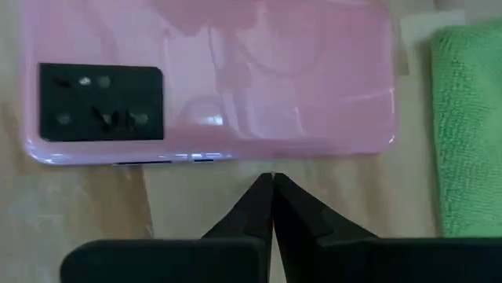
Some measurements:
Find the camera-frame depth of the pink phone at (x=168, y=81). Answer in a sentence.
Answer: From the look of it, the pink phone at (x=168, y=81) is 96 mm from the camera.
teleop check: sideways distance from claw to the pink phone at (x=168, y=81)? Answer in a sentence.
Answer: Lining my fingers up with the pink phone at (x=168, y=81) takes a sideways move of 40 mm to the left.
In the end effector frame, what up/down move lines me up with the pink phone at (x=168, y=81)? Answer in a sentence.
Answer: In the gripper's own frame, the pink phone at (x=168, y=81)'s up/down displacement from the approach line is 43 mm up.
